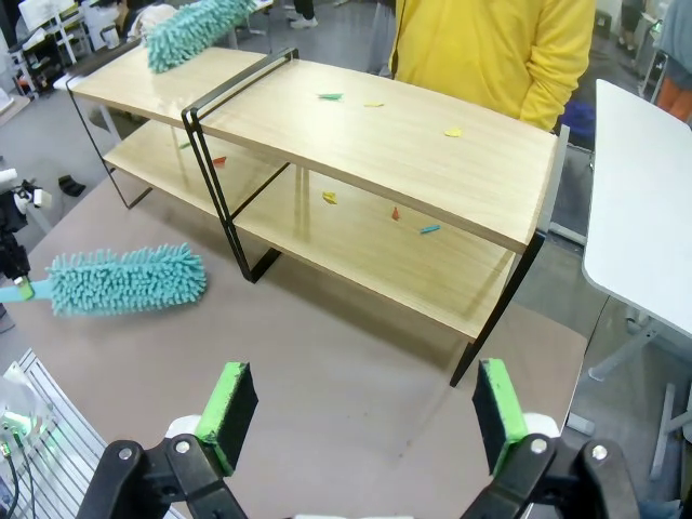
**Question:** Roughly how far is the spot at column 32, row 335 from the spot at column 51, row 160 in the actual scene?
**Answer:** 2.474 m.

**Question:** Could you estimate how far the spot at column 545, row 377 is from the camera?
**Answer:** 0.547 m.

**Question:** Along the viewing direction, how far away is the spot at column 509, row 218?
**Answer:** 0.312 m.

